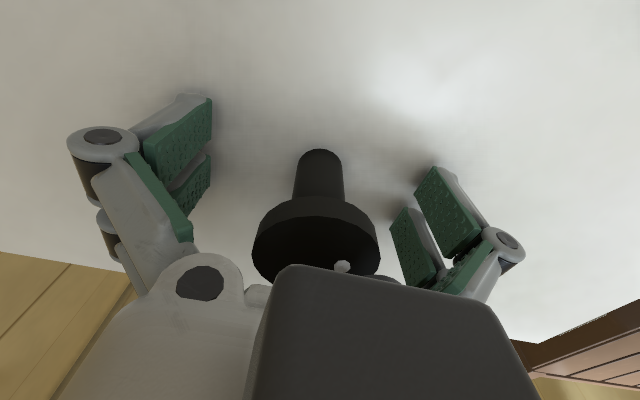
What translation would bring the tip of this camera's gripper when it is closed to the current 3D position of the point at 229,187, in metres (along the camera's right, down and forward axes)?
(-0.054, 0.006, 0.017)

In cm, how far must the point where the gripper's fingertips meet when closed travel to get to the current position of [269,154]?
2.9

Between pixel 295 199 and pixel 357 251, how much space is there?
0.094 ft

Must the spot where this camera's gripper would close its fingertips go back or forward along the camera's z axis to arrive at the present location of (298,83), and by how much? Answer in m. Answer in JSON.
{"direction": "back", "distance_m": 0.022}

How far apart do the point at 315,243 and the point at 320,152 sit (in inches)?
2.38

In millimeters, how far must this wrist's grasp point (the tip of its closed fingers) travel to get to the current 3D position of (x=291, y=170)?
17

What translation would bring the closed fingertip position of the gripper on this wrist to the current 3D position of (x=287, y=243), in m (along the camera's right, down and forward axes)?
(-0.010, 0.029, -0.050)

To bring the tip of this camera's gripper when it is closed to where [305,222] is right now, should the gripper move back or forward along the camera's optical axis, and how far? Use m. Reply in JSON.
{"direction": "back", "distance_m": 0.056}

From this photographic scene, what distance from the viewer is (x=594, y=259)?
0.190 metres

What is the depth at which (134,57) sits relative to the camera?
0.353 feet

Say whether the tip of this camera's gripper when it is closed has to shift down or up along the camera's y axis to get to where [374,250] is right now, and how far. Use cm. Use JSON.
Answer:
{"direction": "down", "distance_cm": 3.2}

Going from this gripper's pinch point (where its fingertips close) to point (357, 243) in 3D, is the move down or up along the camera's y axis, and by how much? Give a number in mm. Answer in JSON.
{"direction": "down", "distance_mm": 29}

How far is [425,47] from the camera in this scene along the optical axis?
4.06 inches

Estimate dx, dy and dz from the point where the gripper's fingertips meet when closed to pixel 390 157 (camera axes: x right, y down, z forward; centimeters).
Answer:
(4.1, -1.0, 0.1)

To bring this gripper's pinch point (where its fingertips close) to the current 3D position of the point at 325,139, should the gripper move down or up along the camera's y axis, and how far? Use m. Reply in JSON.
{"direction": "up", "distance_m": 0.019}

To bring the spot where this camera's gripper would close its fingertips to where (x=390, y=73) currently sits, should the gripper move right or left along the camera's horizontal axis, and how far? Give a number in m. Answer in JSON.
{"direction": "right", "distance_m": 0.033}

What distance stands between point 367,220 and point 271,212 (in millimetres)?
34

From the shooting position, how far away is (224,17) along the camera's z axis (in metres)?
0.098

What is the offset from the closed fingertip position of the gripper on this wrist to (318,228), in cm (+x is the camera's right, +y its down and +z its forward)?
(0.1, 2.3, -5.5)

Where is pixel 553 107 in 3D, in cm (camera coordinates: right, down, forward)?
(11.2, -4.4, 11.8)
